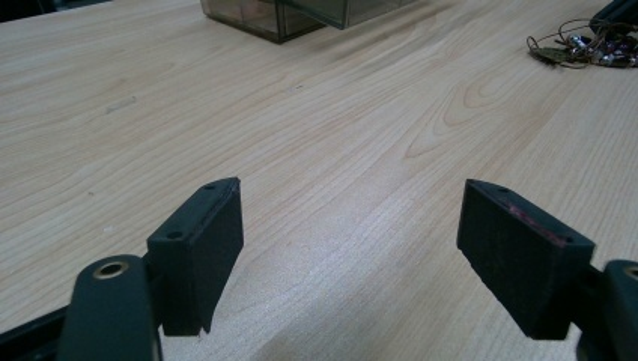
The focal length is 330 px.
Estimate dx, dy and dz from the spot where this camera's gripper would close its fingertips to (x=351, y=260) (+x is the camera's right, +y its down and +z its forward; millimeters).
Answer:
(5, 28, 31)

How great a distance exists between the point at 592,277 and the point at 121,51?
365mm

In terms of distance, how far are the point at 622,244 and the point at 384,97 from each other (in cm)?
16.0

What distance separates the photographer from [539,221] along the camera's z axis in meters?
0.071

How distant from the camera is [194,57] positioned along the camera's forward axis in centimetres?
29.2

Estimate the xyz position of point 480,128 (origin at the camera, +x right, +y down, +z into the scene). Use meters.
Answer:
(0.106, -0.034, 0.214)

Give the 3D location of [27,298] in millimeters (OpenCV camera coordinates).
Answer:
(-118, 48, 132)

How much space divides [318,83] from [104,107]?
0.158 metres

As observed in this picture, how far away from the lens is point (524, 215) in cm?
7.4

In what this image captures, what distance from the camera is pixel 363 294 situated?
13.3cm

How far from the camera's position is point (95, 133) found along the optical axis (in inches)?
8.37

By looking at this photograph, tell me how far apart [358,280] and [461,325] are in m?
0.042

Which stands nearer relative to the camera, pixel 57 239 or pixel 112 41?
pixel 57 239

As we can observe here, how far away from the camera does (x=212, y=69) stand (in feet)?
0.907

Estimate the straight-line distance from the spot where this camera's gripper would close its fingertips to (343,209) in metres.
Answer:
0.052

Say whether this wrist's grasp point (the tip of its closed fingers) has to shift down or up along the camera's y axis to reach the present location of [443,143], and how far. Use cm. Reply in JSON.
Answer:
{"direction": "up", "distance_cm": 3.1}

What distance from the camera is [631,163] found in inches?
7.45

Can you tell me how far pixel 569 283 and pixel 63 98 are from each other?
312mm

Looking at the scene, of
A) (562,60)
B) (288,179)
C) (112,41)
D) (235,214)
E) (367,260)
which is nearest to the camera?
(235,214)

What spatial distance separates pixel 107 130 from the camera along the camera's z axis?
0.704ft

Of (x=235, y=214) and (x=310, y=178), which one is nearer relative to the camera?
(x=235, y=214)

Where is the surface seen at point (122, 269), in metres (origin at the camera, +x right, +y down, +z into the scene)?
(-0.038, 0.017, 0.063)

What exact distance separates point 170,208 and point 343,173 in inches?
3.67

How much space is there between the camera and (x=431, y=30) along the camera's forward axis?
1.107ft

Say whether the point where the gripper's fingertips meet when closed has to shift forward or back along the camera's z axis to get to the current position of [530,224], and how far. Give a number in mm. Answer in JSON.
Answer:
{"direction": "back", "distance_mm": 42}

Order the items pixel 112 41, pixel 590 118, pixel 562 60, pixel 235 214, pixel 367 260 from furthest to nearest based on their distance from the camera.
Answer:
pixel 112 41
pixel 562 60
pixel 590 118
pixel 367 260
pixel 235 214

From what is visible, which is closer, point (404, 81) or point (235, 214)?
point (235, 214)
